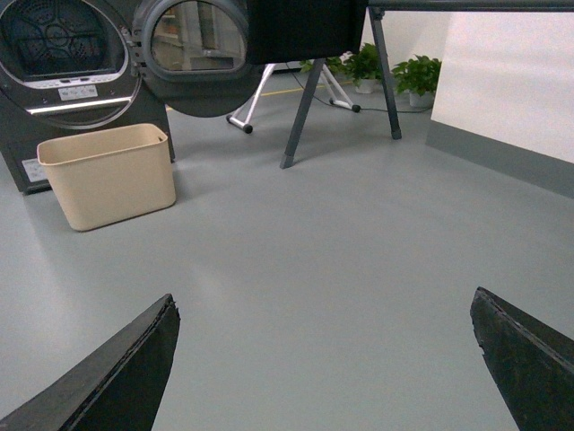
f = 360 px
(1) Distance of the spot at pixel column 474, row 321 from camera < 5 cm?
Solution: nope
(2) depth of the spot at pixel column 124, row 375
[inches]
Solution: 2.9 in
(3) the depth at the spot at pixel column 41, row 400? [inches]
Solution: 2.5 in
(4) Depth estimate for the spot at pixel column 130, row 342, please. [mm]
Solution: 78 mm
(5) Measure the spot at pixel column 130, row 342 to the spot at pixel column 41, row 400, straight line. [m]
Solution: 0.019 m
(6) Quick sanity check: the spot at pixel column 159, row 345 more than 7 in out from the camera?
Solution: nope
